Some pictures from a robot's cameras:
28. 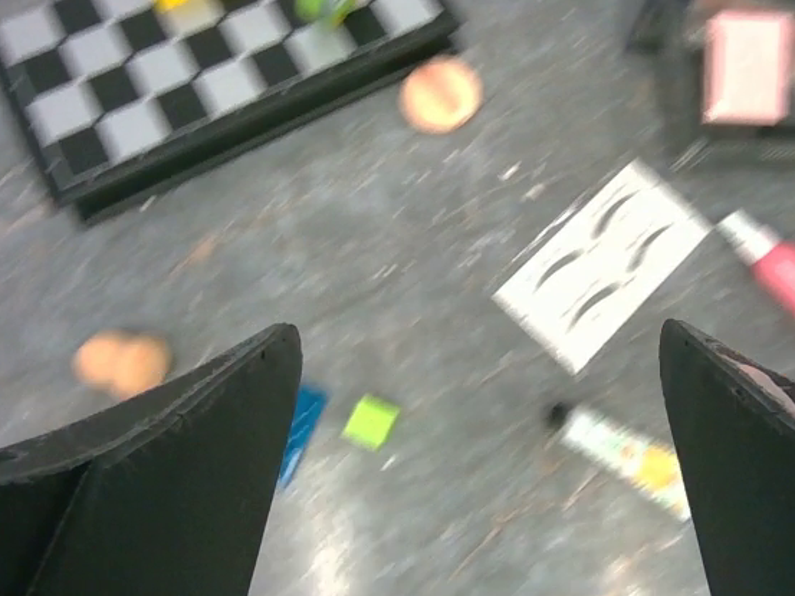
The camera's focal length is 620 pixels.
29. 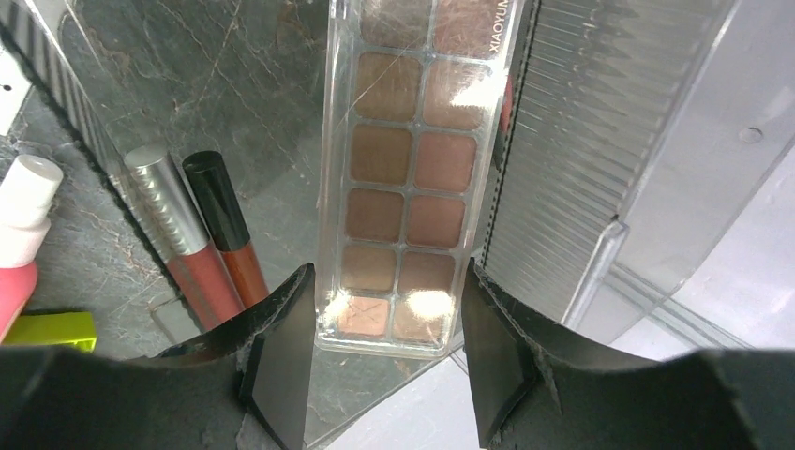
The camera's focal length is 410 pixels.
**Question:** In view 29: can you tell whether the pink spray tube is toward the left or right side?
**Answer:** left

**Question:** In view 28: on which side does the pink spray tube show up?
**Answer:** right

